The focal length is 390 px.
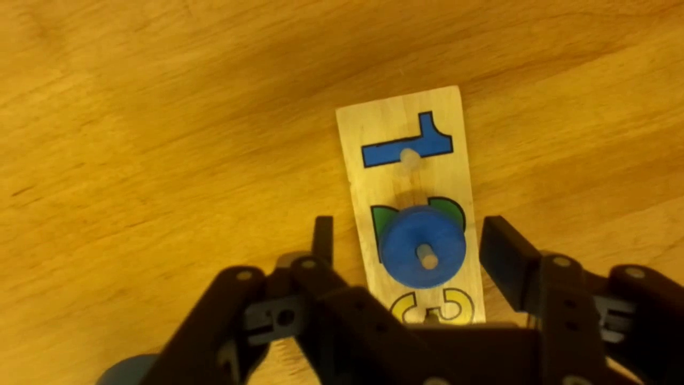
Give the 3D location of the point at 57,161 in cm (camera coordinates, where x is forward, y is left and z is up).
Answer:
(18.1, 13.1, 1.5)

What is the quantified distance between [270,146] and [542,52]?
126 mm

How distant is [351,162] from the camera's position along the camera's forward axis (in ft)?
0.583

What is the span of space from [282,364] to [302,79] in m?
0.145

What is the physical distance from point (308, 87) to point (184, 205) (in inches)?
3.16

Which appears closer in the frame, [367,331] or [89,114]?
[367,331]

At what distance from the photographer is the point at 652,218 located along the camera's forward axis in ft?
0.613

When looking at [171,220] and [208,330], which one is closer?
[208,330]

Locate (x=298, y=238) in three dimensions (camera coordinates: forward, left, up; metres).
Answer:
(0.190, 0.021, -0.021)

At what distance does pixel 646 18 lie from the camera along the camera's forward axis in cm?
16.5

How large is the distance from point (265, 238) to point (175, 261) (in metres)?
0.046

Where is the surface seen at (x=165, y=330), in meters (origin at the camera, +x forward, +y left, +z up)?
(0.202, 0.091, -0.070)

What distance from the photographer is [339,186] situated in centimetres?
18.4

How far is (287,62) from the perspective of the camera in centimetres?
17.0

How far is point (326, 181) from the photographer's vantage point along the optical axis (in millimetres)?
183

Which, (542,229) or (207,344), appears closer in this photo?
(207,344)

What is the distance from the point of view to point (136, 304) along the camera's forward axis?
19.9 centimetres

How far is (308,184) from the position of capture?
0.183 meters

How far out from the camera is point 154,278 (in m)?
0.195

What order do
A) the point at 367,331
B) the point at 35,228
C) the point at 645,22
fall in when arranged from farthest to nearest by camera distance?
the point at 35,228 → the point at 645,22 → the point at 367,331

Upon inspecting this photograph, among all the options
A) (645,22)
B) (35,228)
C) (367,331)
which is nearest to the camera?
(367,331)

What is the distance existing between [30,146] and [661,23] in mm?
281

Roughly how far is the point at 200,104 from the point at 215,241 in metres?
0.065
